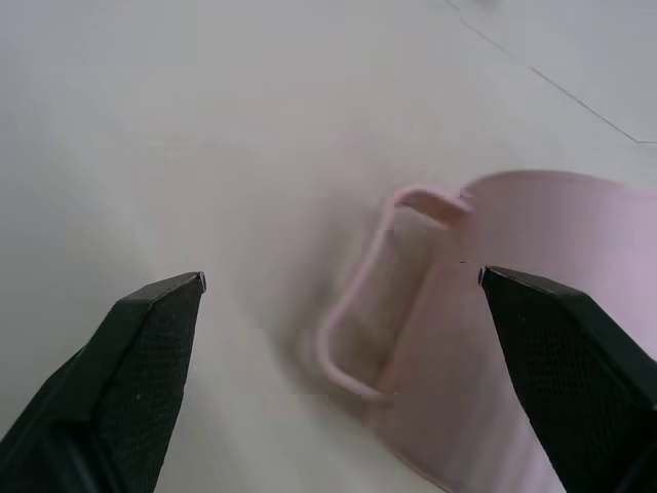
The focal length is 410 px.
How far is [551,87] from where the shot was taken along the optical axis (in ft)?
0.944

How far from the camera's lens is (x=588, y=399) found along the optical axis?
0.210ft

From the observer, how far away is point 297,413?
5.51 inches

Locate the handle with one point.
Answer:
(352, 287)

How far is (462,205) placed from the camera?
145 millimetres

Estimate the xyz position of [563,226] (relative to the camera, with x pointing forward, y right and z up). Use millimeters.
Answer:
(122, 73, 6)

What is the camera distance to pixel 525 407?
8.1 centimetres

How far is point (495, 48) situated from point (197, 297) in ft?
0.935

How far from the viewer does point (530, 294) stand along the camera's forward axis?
0.081 meters

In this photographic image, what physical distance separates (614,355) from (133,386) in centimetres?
7.5

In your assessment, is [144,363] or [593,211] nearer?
[144,363]

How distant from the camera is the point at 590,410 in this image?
6.4 cm

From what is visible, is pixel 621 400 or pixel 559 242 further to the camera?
pixel 559 242

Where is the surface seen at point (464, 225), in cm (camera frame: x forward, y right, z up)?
(14.1, 4.9, 0.7)

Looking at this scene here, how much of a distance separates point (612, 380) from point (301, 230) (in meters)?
0.124

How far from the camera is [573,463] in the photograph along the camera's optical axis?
0.067 m

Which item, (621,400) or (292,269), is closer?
(621,400)

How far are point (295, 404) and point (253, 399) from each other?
0.049 feet
